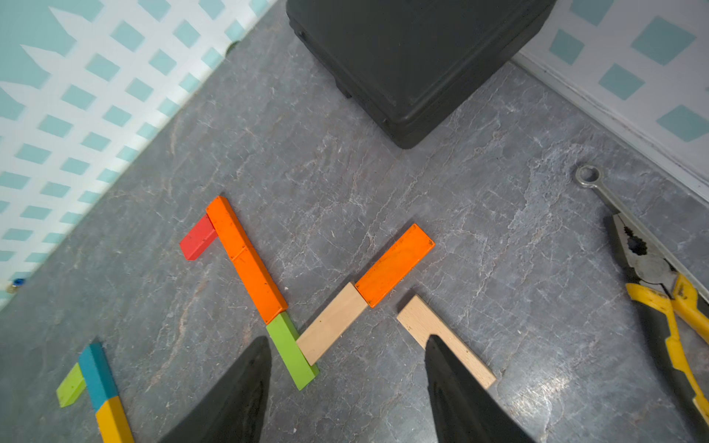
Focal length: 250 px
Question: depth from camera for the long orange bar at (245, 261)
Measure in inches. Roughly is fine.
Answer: ~13 in.

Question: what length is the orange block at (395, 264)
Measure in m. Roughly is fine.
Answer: ~0.09 m.

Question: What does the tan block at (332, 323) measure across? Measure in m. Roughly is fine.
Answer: ~0.03 m.

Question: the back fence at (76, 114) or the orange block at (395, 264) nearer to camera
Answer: The orange block.

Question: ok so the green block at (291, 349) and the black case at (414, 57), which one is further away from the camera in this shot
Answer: The green block.

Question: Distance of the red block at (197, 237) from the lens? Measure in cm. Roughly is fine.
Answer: ~35 cm.

